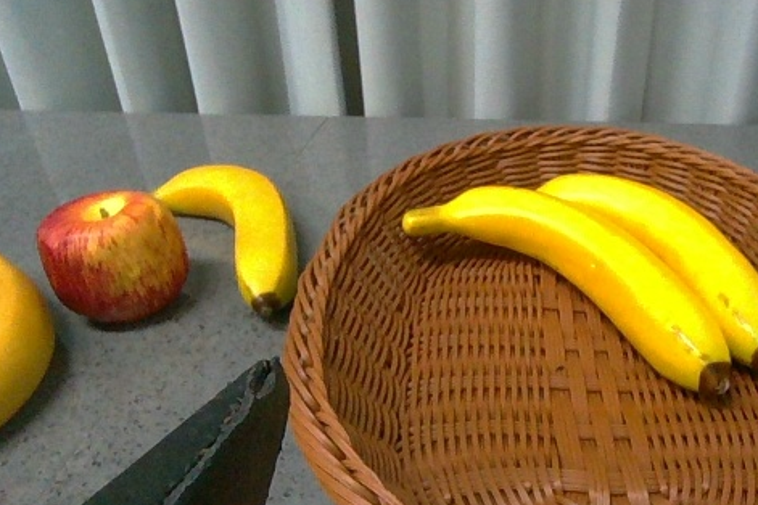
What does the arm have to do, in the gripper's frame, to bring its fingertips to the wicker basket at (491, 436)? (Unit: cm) 0.1 cm to the left, 14.4 cm down, 11.6 cm forward
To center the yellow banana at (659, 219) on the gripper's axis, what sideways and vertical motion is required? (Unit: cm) 9.5 cm to the right, 10.8 cm down
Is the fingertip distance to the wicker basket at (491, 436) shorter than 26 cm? yes
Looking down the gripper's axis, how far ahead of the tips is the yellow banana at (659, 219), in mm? about 242 mm
